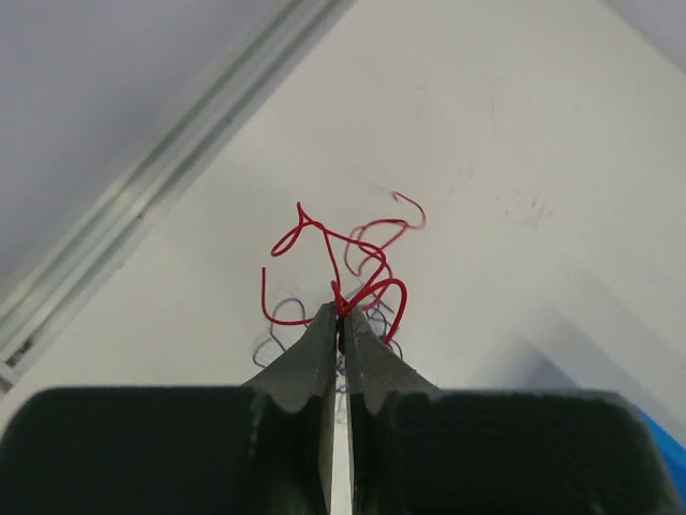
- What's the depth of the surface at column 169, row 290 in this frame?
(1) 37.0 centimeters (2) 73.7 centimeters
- 1
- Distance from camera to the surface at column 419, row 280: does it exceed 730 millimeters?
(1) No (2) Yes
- 1
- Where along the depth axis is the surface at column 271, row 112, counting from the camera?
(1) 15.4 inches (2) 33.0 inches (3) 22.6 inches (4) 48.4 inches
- 1
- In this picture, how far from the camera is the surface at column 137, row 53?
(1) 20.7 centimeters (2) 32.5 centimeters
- 2
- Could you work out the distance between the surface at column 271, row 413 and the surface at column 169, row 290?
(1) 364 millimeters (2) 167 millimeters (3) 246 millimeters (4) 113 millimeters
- 1
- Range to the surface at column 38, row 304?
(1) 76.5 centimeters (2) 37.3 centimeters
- 2
